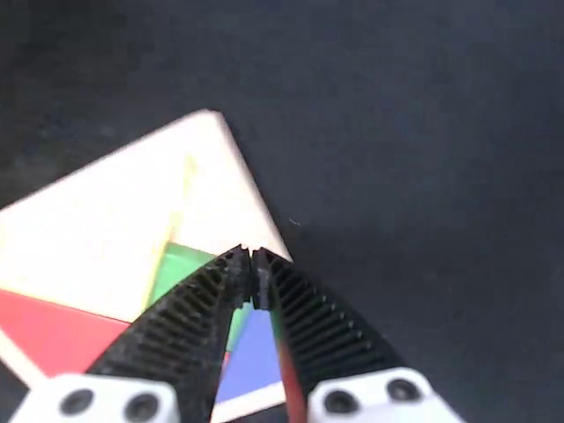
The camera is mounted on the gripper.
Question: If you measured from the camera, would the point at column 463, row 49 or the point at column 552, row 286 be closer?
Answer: The point at column 463, row 49.

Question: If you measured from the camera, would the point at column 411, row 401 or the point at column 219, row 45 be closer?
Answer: The point at column 411, row 401.

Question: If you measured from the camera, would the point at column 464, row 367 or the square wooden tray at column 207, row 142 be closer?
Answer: The square wooden tray at column 207, row 142.

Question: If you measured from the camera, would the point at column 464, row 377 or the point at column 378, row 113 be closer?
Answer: The point at column 378, row 113.

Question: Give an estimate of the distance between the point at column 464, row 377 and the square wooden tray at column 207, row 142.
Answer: 15 centimetres.

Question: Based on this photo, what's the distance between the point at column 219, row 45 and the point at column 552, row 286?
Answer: 16 centimetres.

